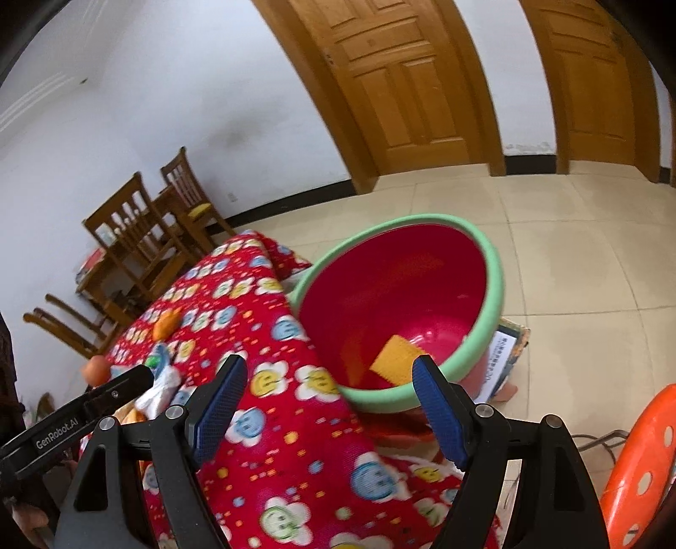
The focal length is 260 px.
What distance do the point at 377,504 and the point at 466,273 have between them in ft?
0.93

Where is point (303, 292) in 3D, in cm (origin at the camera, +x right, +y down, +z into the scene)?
(-3.7, 0.4, 33.7)

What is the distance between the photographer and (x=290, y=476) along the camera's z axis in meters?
0.14

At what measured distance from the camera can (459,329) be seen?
41.8 cm

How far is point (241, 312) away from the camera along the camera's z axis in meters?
0.29

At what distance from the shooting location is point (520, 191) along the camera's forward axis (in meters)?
1.03

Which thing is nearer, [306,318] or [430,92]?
[306,318]

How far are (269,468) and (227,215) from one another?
251.6 centimetres

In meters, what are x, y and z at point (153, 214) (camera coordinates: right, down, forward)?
(-0.956, -0.399, 1.123)

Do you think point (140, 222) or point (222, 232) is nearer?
point (140, 222)

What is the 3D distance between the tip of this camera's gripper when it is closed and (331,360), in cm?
24.3

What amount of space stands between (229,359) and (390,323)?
1.228ft

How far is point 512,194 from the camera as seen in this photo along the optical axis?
104.6 centimetres

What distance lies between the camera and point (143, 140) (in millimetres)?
1783

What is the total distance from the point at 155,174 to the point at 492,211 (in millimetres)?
2993

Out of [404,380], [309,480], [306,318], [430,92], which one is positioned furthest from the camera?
[430,92]

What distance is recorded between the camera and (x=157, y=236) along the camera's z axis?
46.42 inches

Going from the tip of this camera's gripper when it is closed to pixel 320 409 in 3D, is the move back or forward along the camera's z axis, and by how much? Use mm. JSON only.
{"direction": "forward", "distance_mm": 39}

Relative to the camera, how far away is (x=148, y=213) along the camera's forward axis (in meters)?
1.10

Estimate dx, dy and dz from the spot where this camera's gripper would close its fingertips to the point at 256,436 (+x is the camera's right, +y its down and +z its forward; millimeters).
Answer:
(-59, 77, 43)

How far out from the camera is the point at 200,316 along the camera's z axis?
339mm

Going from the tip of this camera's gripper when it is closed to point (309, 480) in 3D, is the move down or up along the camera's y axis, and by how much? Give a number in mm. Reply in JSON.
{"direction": "down", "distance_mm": 85}

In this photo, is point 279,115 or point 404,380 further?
point 279,115

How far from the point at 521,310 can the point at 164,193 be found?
1.80 meters

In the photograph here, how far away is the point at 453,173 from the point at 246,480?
5.657 ft

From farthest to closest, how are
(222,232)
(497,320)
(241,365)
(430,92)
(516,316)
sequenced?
(222,232), (430,92), (516,316), (497,320), (241,365)

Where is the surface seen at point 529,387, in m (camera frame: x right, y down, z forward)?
(0.530, 0.264, 0.515)
